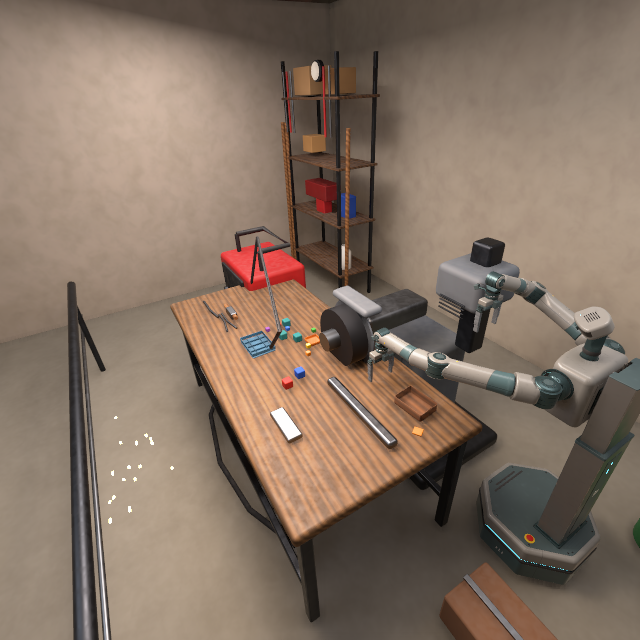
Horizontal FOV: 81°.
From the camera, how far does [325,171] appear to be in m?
5.300

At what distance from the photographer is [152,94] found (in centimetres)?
389.4

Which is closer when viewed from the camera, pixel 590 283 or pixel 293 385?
pixel 293 385

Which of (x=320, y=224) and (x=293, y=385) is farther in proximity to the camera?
(x=320, y=224)

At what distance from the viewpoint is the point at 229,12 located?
12.878ft

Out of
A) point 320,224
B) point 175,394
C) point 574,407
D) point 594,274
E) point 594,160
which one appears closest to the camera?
point 574,407

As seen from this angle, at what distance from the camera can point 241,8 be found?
396.3cm

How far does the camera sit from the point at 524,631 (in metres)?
1.627

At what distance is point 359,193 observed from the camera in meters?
4.986

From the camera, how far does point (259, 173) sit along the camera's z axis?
15.847ft

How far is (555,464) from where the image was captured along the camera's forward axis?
257.0cm

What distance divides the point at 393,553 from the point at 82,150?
14.790 feet

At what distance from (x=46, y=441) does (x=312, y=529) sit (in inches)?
103.32

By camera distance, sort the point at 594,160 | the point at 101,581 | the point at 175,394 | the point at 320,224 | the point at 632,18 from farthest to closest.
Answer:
the point at 320,224
the point at 175,394
the point at 594,160
the point at 632,18
the point at 101,581

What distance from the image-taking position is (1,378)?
11.946 ft

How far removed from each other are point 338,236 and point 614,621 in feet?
11.800

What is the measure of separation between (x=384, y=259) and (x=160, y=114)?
10.123ft

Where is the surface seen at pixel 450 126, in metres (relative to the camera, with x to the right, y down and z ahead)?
(1.220, -1.809, 3.476)

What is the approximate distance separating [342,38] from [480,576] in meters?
5.250

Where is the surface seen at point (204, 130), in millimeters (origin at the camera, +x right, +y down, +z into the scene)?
(-1332, -2186, 4288)

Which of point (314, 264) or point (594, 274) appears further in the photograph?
point (314, 264)

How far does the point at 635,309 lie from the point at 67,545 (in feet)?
13.263

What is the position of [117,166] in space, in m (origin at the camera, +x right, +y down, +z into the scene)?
(-2.185, -1.656, 4.012)
